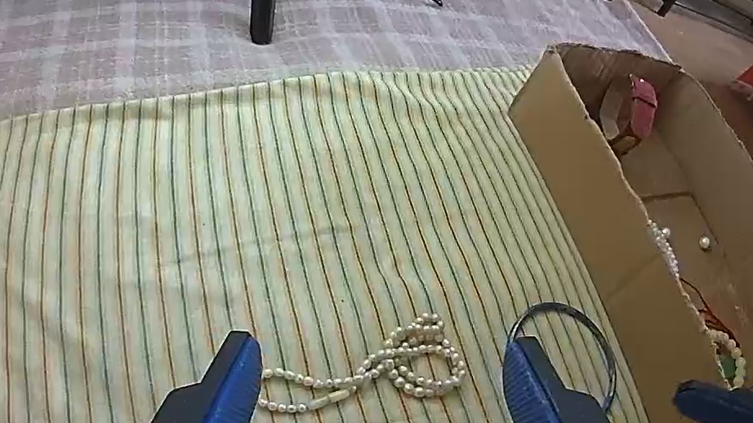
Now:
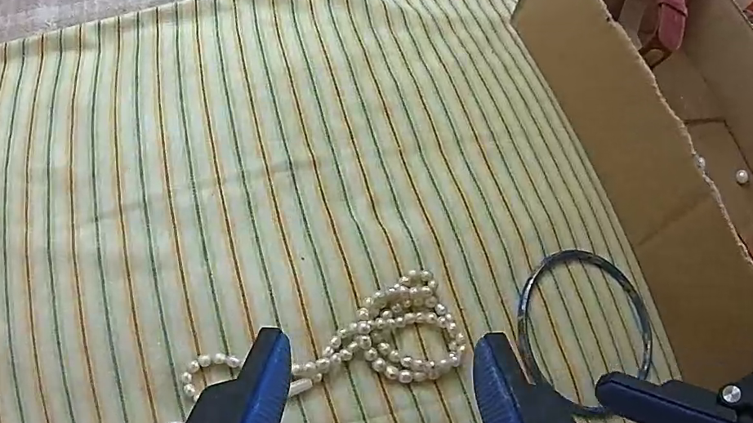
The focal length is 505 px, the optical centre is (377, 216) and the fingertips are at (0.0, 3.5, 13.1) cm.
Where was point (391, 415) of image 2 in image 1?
[407, 420]
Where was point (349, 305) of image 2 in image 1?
[377, 337]
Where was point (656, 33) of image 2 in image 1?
[629, 123]
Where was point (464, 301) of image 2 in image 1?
[464, 338]
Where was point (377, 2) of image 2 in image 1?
[400, 96]
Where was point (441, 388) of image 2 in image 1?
[446, 402]
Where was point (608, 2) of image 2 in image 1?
[588, 100]
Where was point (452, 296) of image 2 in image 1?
[455, 333]
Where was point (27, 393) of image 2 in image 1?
[117, 396]
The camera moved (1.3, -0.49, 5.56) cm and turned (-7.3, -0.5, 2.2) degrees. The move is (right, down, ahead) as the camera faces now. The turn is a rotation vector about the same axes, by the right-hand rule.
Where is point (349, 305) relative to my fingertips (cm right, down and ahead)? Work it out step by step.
Match in image 1: (377, 337)
Lens distortion: small
Without the rotation = (377, 337) rotated by (7.3, 0.5, -2.2) degrees = (385, 270)
Disparity in x = 385 - 349 = 36 px
Pixels from centre = 385 - 377 = 8 px
Depth = (focal length * move right - pixels from centre * move ahead) / disparity = (505 * 1.3 - 8 * 5.56) / 36 = (656.5 - 44.48) / 36 = 612.02 / 36 = 17.0 cm
Right of the camera = (x - centre x) * depth / focal length = (349 - 377) * 17.0 / 505 = -0.9 cm
Down from the camera = (y - centre y) * depth / focal length = (305 - 216) * 17.0 / 505 = 3.0 cm
From the fingertips = (right, down, depth) - fingertips = (-0.9, 3.0, 17.0) - (0.0, 3.5, 13.1) = (-0.9, -0.5, 3.9) cm
Would closing now pinch that exact spot? no
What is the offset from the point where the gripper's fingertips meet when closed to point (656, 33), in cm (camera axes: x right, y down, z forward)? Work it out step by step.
Match in image 1: (629, 123)
Lens distortion: too large to triangulate
Estimated depth: about 23.4 cm
Right of the camera: about 15.3 cm
Down from the camera: about -10.0 cm
From the fingertips = (right, down, depth) - fingertips = (15.3, -10.0, 23.4) - (0.0, 3.5, 13.1) = (15.3, -13.5, 10.3) cm
Would closing now pinch that exact spot? no
